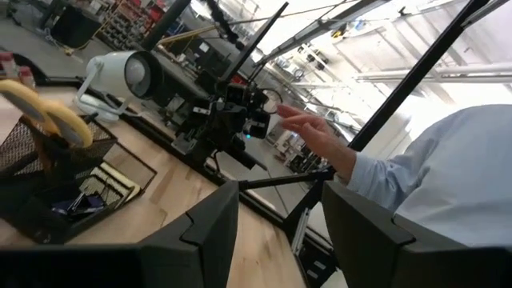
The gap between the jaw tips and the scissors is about 225 millimetres.
